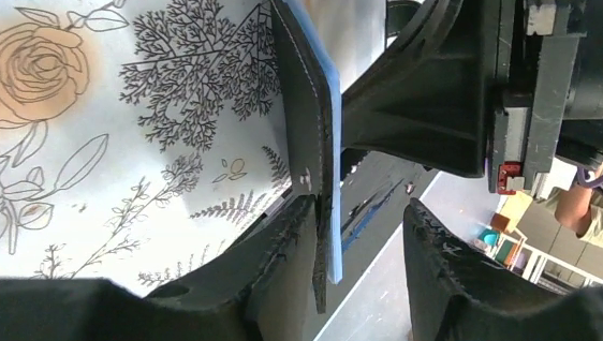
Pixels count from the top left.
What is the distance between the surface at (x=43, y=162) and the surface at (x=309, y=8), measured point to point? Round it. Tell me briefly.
Just about 4 inches.

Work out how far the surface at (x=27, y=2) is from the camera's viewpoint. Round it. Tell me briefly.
Roughly 5 inches from the viewpoint.

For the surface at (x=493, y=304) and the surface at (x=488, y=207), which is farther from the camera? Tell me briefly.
That would be the surface at (x=488, y=207).

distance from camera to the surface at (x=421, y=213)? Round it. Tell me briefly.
Maybe 5 inches.

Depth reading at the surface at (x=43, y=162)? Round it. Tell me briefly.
Looks like 5 inches.

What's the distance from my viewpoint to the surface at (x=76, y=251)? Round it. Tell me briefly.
6 inches, roughly.

